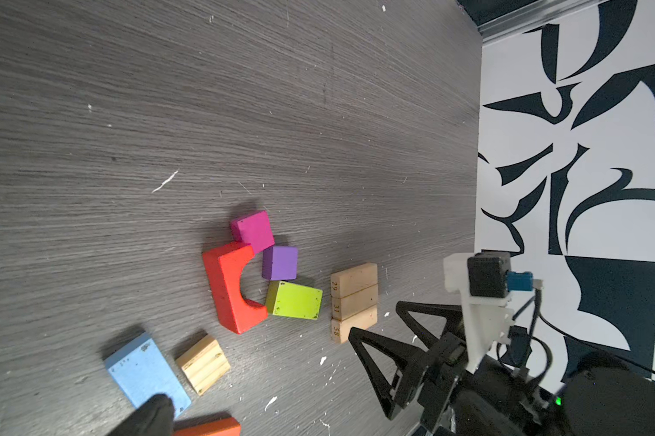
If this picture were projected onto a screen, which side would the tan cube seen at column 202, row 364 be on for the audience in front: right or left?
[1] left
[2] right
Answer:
[1]
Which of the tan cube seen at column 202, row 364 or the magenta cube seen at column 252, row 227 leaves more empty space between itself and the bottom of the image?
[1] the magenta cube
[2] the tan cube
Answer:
[1]
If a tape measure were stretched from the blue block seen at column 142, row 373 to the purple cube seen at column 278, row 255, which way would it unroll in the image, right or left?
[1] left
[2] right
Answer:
[2]
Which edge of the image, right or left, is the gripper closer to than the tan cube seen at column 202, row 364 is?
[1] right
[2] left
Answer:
[1]
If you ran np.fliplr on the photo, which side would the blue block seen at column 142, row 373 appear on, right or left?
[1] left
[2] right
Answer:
[2]
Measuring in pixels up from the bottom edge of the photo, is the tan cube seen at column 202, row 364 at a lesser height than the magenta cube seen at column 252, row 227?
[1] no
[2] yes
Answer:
[2]
